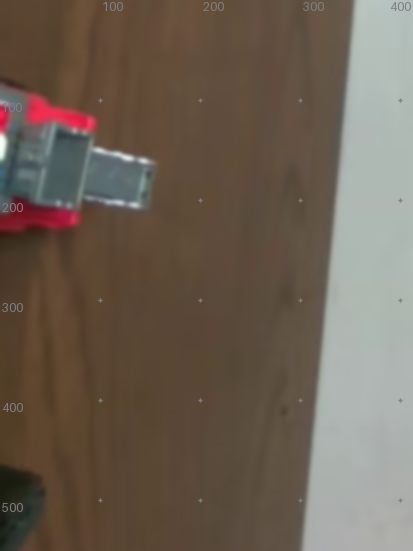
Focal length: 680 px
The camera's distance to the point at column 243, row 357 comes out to 517 mm.
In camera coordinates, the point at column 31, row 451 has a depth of 356 mm.
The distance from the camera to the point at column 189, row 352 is 454 mm.
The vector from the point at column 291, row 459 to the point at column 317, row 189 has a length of 234 mm.
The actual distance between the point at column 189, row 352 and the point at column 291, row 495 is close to 241 mm.
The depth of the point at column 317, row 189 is 577 mm.
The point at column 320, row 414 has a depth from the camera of 630 mm.
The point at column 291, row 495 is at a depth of 630 mm.
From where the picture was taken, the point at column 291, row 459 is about 618 mm away.
